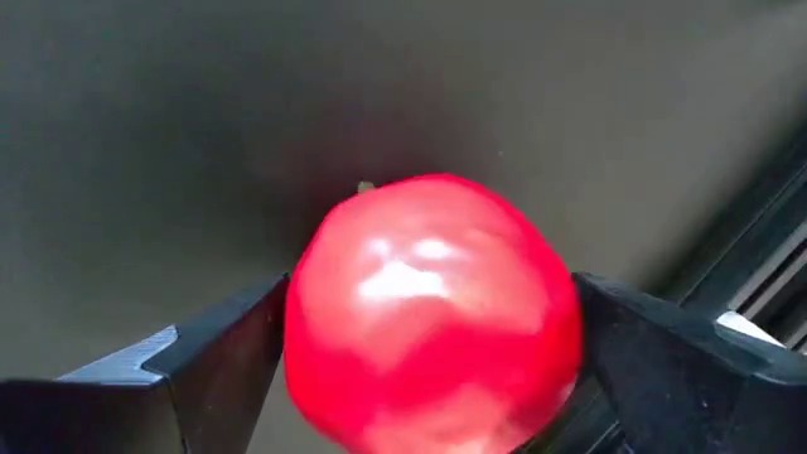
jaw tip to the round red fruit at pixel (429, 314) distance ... 3 cm
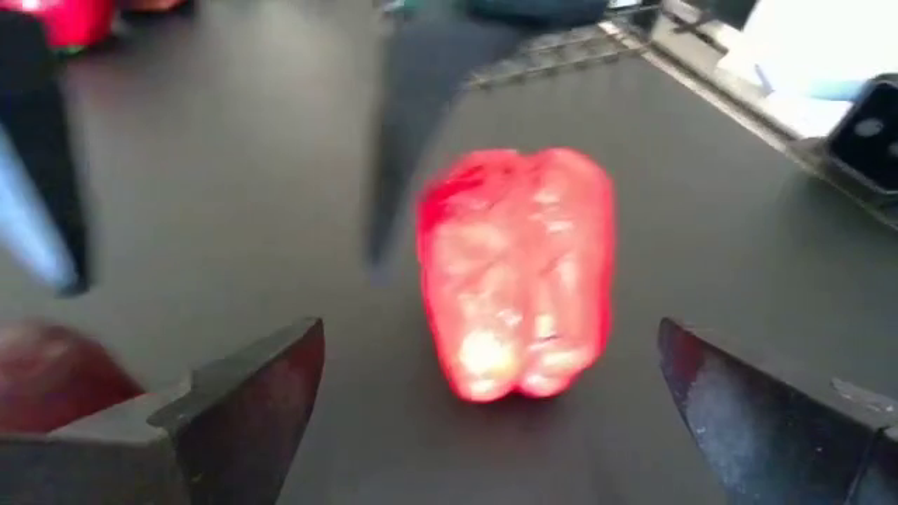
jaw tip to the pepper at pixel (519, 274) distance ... 2 cm
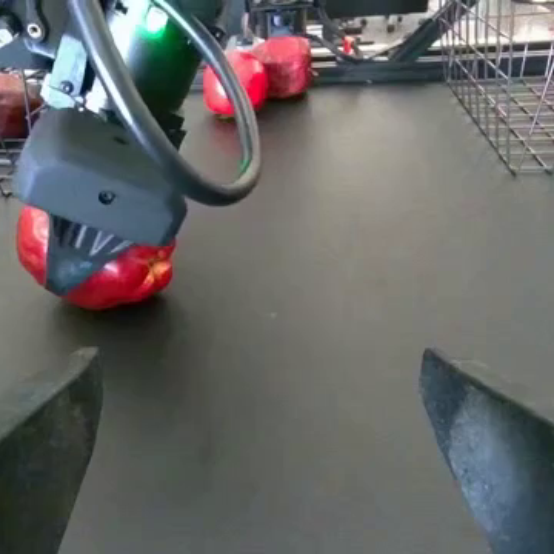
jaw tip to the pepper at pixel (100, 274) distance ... 17 cm
